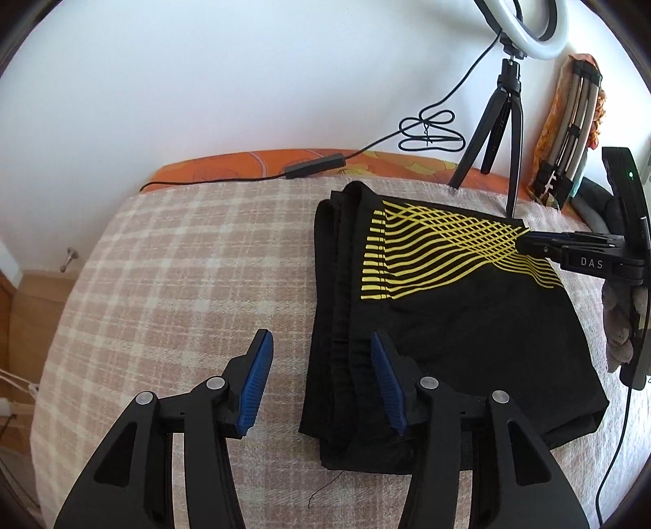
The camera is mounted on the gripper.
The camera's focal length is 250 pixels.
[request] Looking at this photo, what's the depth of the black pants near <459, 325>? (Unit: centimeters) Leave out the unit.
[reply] 14
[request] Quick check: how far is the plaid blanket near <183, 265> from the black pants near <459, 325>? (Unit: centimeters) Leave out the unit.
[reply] 21
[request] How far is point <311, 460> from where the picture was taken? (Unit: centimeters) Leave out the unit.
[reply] 10
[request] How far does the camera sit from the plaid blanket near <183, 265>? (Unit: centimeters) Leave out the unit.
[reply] 19
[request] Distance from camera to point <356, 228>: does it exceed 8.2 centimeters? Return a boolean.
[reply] true
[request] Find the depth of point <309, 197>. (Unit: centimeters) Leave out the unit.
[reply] 24
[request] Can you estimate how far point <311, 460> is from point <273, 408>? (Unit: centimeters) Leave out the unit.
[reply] 4
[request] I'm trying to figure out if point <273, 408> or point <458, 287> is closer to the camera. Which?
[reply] point <273, 408>
